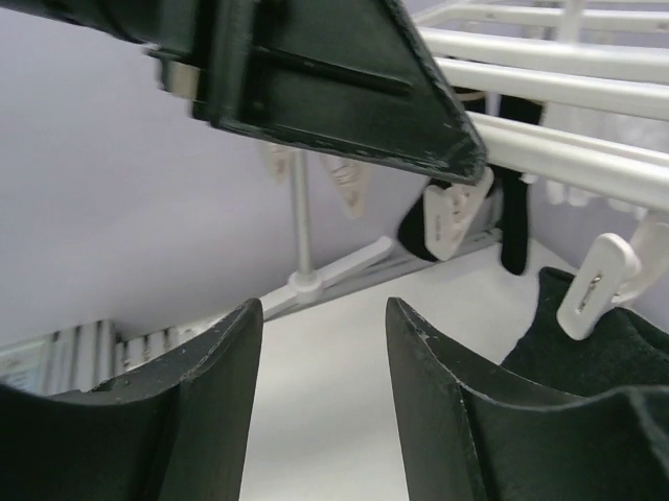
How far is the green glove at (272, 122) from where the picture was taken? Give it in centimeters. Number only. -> green glove not visible
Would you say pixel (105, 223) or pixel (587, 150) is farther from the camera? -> pixel (105, 223)
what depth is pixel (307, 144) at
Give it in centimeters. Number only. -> 12.6
